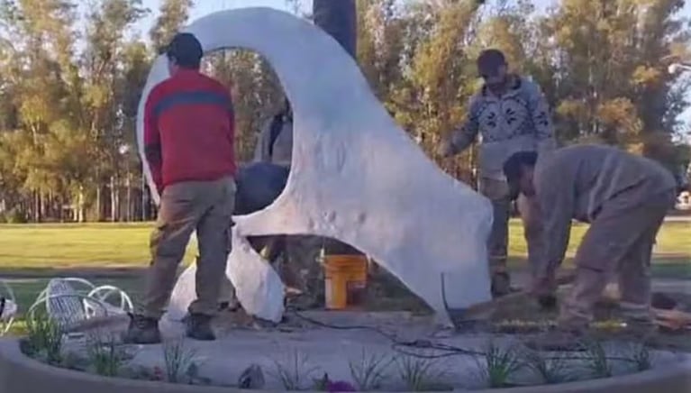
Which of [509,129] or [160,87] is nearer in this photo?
[160,87]

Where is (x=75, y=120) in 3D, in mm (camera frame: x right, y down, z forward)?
(-2448, -689, 11602)

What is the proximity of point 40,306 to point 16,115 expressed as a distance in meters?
5.84

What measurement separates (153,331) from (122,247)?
809 centimetres

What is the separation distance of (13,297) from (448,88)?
4.56 metres

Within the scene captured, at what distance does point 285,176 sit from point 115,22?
20.4 feet

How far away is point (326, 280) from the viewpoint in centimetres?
832

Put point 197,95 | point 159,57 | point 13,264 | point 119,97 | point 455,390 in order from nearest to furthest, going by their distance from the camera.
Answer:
1. point 455,390
2. point 197,95
3. point 159,57
4. point 119,97
5. point 13,264

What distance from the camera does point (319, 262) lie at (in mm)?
8844

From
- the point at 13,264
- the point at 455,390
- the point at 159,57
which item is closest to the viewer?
the point at 455,390

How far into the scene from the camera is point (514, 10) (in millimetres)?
13742

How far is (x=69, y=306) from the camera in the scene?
26.3 feet

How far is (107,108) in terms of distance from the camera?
452 inches

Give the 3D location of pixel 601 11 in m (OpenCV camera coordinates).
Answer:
(2.77, -2.00, 13.86)

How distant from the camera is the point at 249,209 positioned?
25.1 feet

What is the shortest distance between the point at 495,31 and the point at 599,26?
4.85ft

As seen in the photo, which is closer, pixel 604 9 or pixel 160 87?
pixel 160 87

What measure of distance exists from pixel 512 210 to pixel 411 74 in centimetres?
409

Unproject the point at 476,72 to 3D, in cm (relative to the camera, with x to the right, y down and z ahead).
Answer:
(114, -108, 1119)

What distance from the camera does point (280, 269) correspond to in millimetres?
8719

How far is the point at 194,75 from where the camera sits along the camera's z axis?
643 cm

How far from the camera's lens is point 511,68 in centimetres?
1092

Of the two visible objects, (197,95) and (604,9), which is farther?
(604,9)
